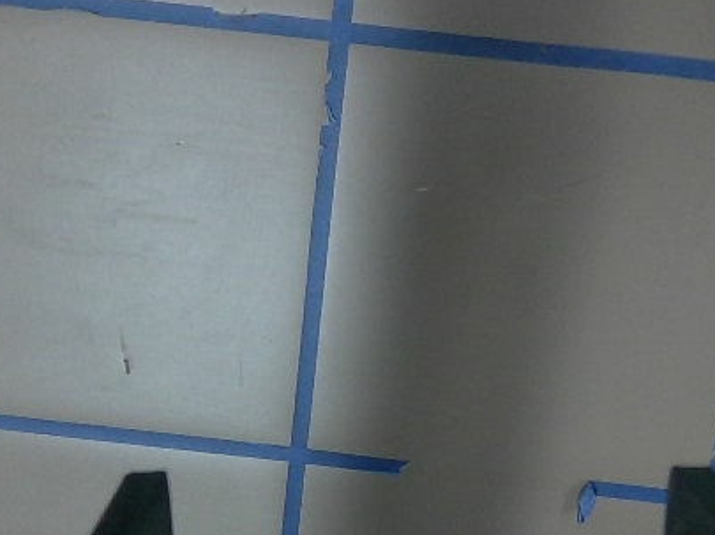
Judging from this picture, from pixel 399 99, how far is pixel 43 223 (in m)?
0.200

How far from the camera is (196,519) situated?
491 mm

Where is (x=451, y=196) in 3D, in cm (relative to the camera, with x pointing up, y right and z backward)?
(3.7, 4.9, -43.0)

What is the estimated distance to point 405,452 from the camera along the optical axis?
473 millimetres

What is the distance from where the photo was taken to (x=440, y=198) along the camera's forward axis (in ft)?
1.412

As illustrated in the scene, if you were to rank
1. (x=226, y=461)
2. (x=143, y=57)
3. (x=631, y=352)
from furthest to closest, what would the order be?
(x=226, y=461) → (x=631, y=352) → (x=143, y=57)

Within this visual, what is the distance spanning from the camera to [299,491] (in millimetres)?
482

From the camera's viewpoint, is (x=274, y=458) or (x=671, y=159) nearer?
(x=671, y=159)

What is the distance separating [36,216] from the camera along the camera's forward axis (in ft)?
1.444

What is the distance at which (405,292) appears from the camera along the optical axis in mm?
445

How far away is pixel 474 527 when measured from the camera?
48.4 centimetres

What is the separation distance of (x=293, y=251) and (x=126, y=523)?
322 millimetres

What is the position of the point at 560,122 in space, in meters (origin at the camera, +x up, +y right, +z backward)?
(0.073, 0.102, -0.417)

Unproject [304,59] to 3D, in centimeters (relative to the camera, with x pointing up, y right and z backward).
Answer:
(10.3, -2.6, -41.3)

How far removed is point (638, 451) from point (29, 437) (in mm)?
351

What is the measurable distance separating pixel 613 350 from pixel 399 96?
0.590ft

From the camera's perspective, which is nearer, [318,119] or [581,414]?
[318,119]

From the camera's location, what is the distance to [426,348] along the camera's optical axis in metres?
0.454

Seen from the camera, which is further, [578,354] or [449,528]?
[449,528]

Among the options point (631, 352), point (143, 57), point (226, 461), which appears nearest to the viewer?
point (143, 57)

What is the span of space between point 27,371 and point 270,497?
157 mm

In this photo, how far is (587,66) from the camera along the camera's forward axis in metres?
0.409

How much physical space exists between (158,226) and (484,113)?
0.180m
